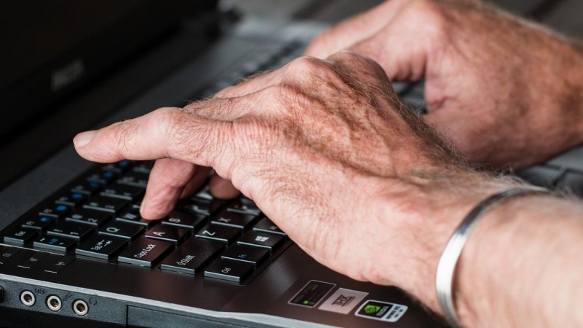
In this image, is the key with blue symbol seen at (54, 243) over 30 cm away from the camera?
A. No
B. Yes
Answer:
B. Yes
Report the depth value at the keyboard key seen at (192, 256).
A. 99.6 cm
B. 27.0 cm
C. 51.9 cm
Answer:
C. 51.9 cm
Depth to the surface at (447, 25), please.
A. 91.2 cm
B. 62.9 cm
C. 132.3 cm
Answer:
B. 62.9 cm
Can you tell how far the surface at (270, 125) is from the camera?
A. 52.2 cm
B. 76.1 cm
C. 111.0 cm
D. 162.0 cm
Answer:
A. 52.2 cm
